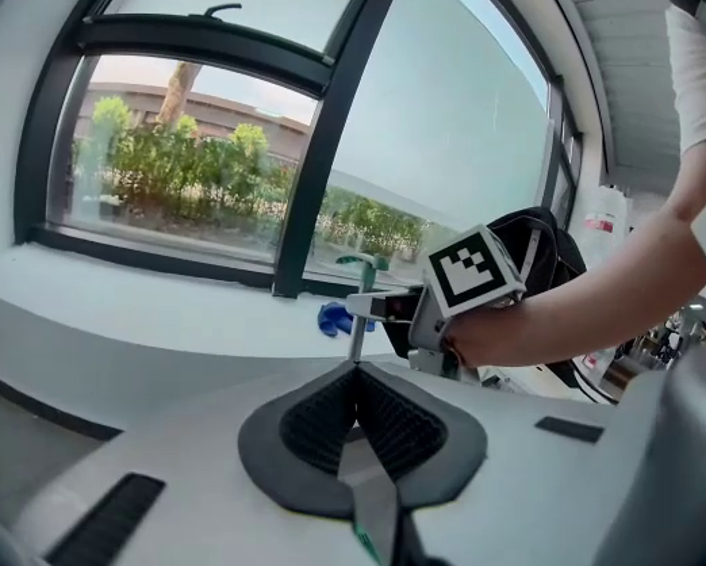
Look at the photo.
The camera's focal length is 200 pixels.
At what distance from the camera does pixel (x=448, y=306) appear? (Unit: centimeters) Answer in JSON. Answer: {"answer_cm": 16.2}
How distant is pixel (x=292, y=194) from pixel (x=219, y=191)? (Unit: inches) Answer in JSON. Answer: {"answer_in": 9.2}
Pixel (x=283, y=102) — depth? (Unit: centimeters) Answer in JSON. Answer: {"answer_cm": 45.3}
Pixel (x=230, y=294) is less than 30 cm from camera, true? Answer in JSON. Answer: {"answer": false}
